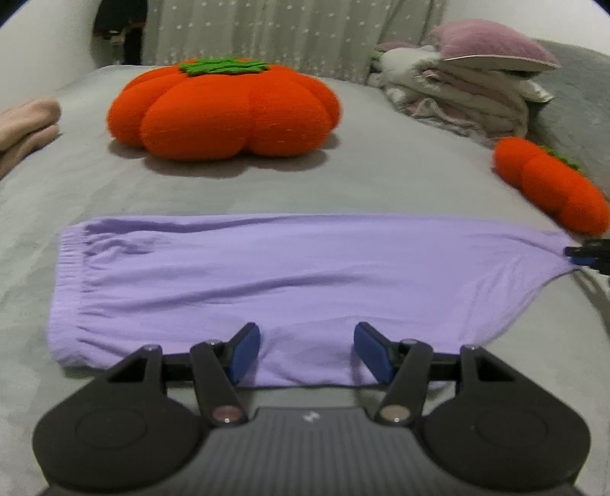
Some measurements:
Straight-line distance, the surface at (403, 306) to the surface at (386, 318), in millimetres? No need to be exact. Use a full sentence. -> In the real scene, the surface at (403, 306) and the surface at (386, 318) are separated by 21 millimeters, point to point.
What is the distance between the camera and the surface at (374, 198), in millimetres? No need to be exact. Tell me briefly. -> The surface at (374, 198) is at a depth of 334 millimeters.
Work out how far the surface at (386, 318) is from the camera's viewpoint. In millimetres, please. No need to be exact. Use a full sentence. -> Measured from the camera, the surface at (386, 318) is 200 millimeters away.
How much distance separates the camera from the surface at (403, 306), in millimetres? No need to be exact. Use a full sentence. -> In this image, the depth of the surface at (403, 306) is roughly 212 millimeters.
